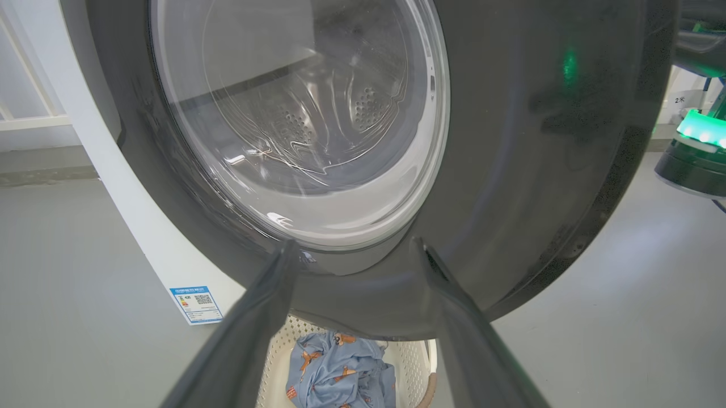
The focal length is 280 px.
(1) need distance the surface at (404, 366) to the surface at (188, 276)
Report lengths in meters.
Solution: 0.400
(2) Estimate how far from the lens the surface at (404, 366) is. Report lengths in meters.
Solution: 0.475
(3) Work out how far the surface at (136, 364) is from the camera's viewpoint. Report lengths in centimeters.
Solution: 50.7
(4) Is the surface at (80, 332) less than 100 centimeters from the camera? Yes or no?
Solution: yes
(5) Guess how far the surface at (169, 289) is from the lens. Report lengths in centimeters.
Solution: 49.2
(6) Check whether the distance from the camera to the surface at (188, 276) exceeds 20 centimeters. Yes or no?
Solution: yes
